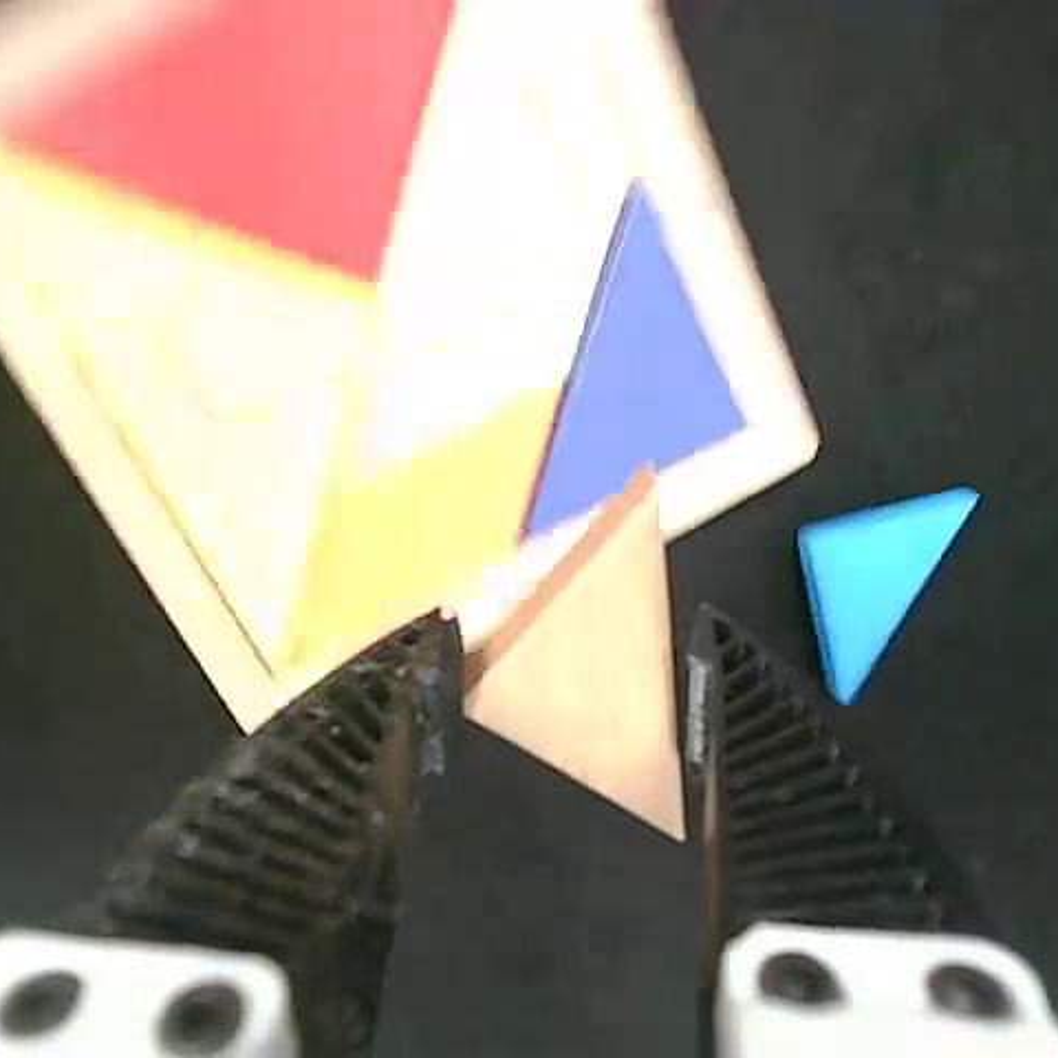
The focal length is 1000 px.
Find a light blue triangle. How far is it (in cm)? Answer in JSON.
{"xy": [873, 580], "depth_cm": 19.3}
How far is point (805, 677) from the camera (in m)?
0.205
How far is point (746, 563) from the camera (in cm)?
19.8
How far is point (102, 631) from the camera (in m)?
0.186
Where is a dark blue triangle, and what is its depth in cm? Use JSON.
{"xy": [640, 373], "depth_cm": 18.1}
